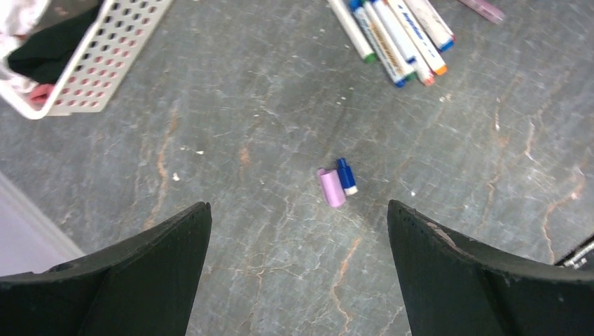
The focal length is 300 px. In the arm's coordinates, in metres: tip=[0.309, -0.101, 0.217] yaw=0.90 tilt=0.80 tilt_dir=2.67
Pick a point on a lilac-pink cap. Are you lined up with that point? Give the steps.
Lilac-pink cap: pixel (330, 185)
Spot straight below the gripper: (335, 166)
Error right in the picture ≈ -0.003 m
Error up in the picture ≈ -0.019 m
Picture right, in the arm's axes = (cos(yaw), sin(yaw)) = (cos(0.90), sin(0.90)) = (0.622, 0.783)
Picture up, in the arm's axes = (-sin(yaw), cos(yaw)) = (-0.783, 0.622)
Move = error right * picture right + error up * picture up = -0.003 * (0.622, 0.783) + (-0.019) * (-0.783, 0.622) = (0.013, -0.014) m
Target = tip + move = (0.309, -0.101) + (0.013, -0.014) = (0.322, -0.115) m
Distance to move = sqrt(0.013^2 + (-0.014)^2) = 0.019 m
Lined up (within 0.02 m)? 0.019 < 0.02, so yes
